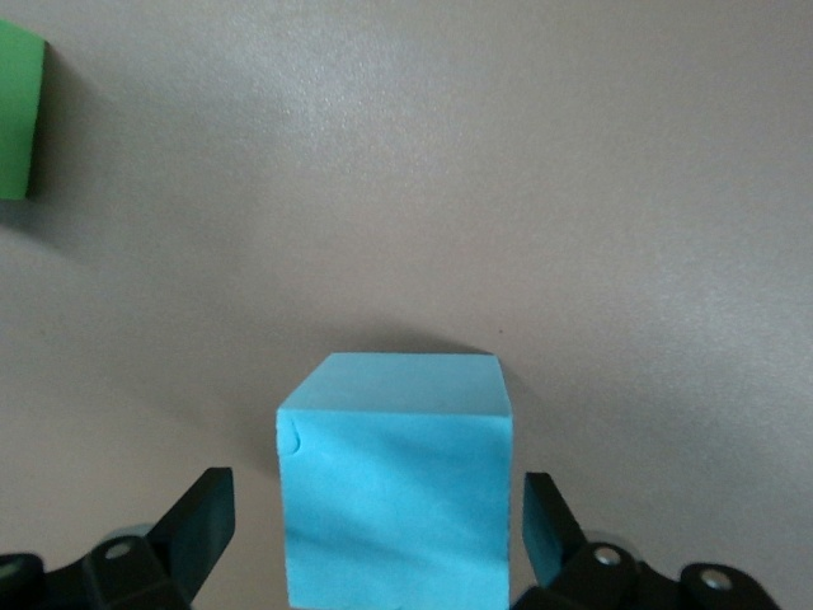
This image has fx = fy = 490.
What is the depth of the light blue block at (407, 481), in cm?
13.0
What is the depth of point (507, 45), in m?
0.165
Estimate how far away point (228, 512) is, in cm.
14.7
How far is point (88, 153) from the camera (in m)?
0.186
